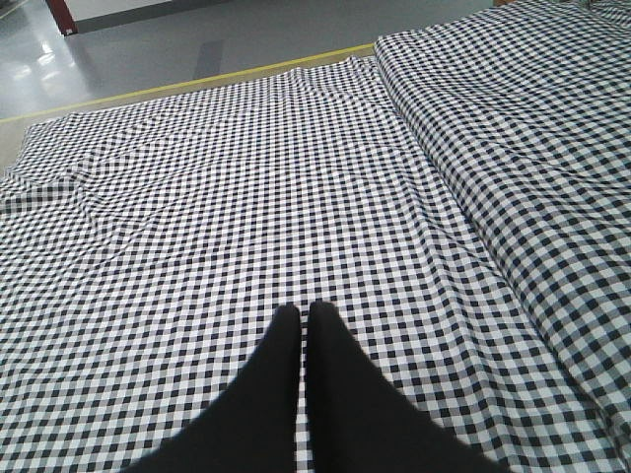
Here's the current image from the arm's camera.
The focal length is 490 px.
the point at (412, 208)-the point at (410, 431) closer to camera: point at (410, 431)
distant one of the point at (507, 258), the point at (520, 101): point at (520, 101)
closer to viewer the point at (282, 49) vs the point at (137, 113): point at (137, 113)
distance from camera to the point at (104, 428) (mm): 603
